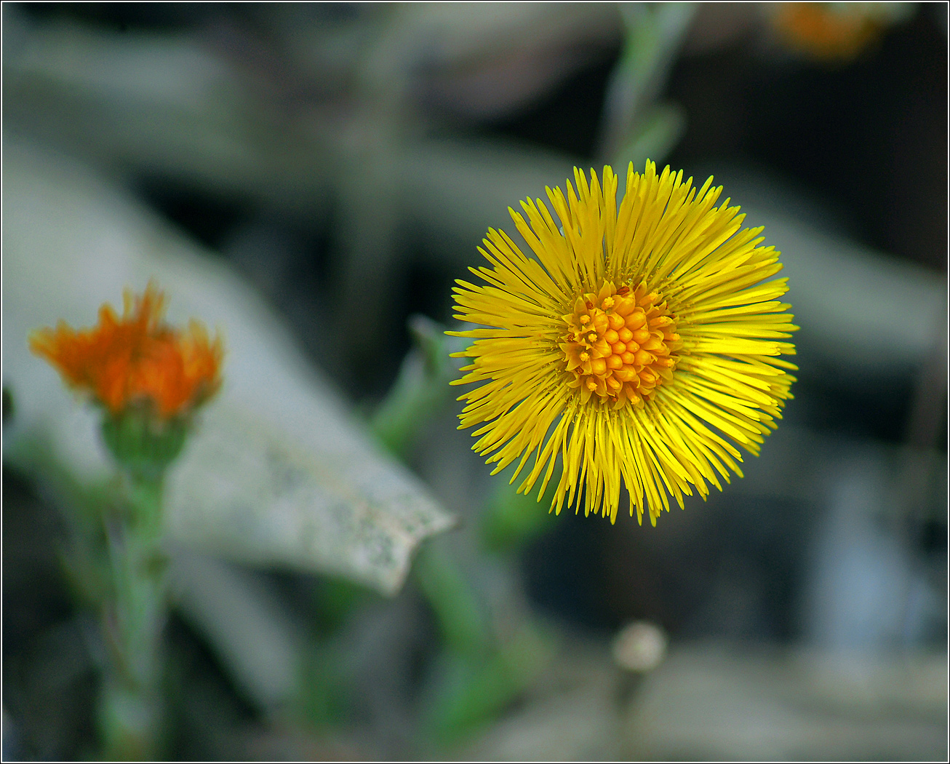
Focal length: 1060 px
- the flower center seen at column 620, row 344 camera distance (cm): 8.2
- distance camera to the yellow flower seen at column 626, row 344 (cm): 8.2
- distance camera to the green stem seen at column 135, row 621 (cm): 9.4
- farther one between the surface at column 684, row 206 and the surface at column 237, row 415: surface at column 237, row 415
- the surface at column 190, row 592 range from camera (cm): 12.3
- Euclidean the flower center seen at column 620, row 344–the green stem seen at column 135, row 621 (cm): 5.0
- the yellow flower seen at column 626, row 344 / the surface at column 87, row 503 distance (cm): 5.7
